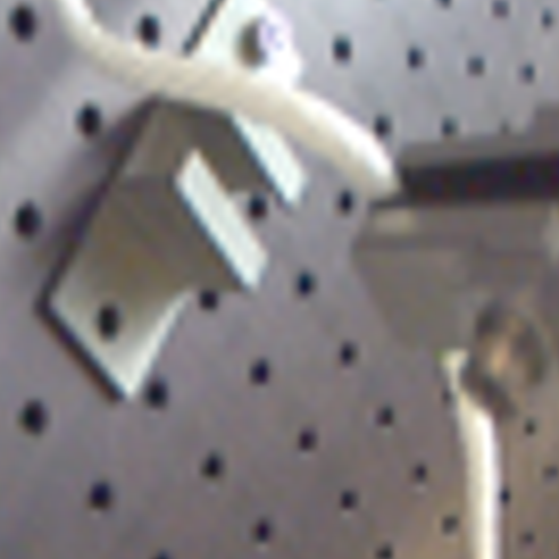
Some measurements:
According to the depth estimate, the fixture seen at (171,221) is 8.0 in from the camera.
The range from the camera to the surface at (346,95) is 10.5 in.
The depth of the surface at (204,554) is 9.3 in.
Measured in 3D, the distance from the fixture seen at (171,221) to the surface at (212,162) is 0.9 in.
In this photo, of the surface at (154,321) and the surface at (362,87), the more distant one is the surface at (362,87).
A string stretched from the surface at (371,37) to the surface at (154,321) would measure 4.1 in.
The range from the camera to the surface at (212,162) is 8.7 in.
